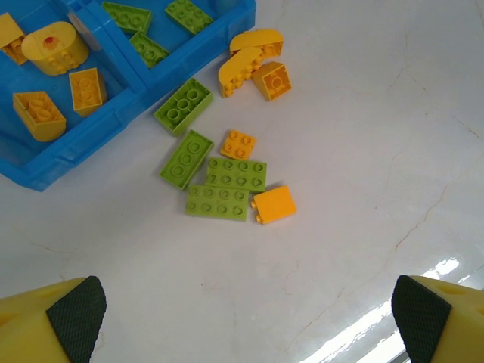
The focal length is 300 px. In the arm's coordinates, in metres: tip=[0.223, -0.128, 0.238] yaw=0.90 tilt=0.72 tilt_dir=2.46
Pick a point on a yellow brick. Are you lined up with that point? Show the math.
Yellow brick: at (88, 87)
Where the gripper would land if it went straight down: (245, 273)
Offset right in the image ≈ -0.177 m
Offset up in the image ≈ 0.203 m
Image right, in the arm's axes = (cos(yaw), sin(yaw)) = (cos(0.90), sin(0.90)) = (0.622, 0.783)
Image up, in the arm's axes = (-sin(yaw), cos(yaw)) = (-0.783, 0.622)
Move = offset right × image right + offset up × image up = -0.177 × (0.622, 0.783) + 0.203 × (-0.783, 0.622) = (-0.269, -0.012) m
Target = tip + move = (0.223, -0.128) + (-0.269, -0.012) = (-0.046, -0.140) m
Length of the move = √((-0.269)² + (-0.012)²) = 0.269 m
Lined up (within 0.02 m)? 0.269 ≥ 0.02, so no
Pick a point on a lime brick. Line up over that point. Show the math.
Lime brick: at (192, 98)
Where the gripper would land if it went straight down: (245, 273)
Offset right in the image ≈ -0.060 m
Offset up in the image ≈ 0.196 m
Image right, in the arm's axes = (cos(yaw), sin(yaw)) = (cos(0.90), sin(0.90)) = (0.622, 0.783)
Image up, in the arm's axes = (-sin(yaw), cos(yaw)) = (-0.783, 0.622)
Move = offset right × image right + offset up × image up = -0.060 × (0.622, 0.783) + 0.196 × (-0.783, 0.622) = (-0.191, 0.075) m
Target = tip + move = (0.223, -0.128) + (-0.191, 0.075) = (0.032, -0.053) m
Length of the move = √((-0.191)² + 0.075²) = 0.205 m
Lined up before the move (within 0.02 m)? 0.205 ≥ 0.02, so no
